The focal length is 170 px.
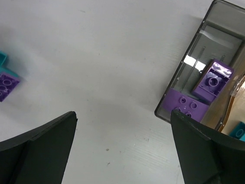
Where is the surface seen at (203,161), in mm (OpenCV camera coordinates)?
(40, 34, 82)

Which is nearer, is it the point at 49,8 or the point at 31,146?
the point at 31,146

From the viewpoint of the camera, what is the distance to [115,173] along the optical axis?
1.044 ft

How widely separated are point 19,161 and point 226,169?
0.084 meters

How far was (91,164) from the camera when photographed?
329 millimetres

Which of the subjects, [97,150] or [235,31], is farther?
[97,150]

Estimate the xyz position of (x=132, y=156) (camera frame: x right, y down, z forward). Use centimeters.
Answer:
(1.9, 11.5, 30.6)

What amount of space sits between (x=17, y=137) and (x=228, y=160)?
10.2 centimetres

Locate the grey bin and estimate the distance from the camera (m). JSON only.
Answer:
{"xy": [226, 21], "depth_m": 0.224}

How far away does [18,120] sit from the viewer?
1.182 feet

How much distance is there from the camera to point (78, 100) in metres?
0.321

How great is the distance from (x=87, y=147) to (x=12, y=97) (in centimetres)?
18.7

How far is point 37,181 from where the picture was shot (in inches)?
3.46

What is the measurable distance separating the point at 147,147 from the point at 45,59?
0.814ft

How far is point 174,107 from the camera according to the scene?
0.239m

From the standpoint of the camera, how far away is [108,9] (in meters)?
0.289

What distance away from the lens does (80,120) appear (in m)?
0.324

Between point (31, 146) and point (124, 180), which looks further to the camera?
point (124, 180)
